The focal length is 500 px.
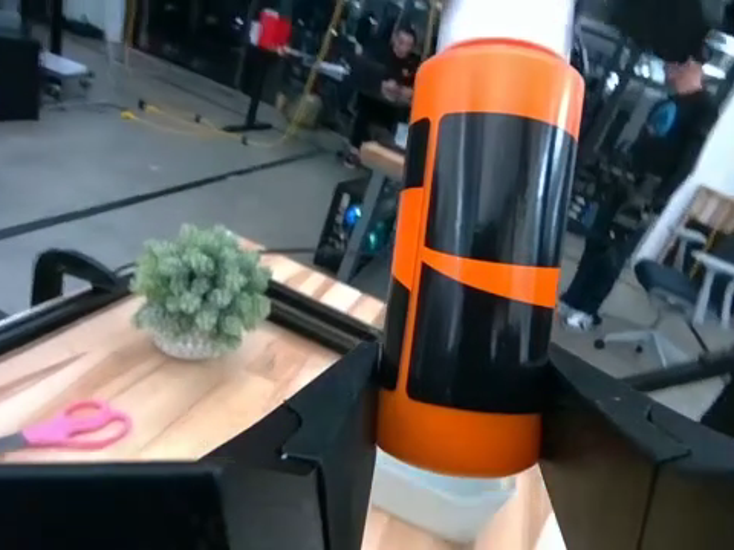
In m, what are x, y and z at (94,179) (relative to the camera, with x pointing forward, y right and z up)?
(2.986, -1.563, 0.549)

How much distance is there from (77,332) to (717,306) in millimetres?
3119

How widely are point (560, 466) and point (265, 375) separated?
54.3 centimetres

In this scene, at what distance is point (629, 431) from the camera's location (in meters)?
0.063

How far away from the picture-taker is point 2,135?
3140 millimetres

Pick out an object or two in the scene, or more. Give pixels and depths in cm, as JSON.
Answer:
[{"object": "bottle", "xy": [480, 243], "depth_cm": 8.6}]

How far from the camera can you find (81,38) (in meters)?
5.285

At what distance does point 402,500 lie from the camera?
455 mm

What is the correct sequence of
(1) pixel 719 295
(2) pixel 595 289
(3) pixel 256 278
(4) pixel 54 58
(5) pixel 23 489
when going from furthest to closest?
1. (4) pixel 54 58
2. (2) pixel 595 289
3. (1) pixel 719 295
4. (3) pixel 256 278
5. (5) pixel 23 489

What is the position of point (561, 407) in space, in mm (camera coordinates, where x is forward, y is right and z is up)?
(80, 33, -22)

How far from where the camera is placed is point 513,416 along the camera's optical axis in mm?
84

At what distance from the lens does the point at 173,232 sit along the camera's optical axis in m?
2.692

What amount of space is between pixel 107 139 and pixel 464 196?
4048 millimetres

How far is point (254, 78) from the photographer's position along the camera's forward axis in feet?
15.865

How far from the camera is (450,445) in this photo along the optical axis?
3.27 inches

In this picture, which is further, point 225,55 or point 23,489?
point 225,55

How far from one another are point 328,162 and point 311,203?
3.946 feet

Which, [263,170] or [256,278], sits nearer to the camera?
[256,278]
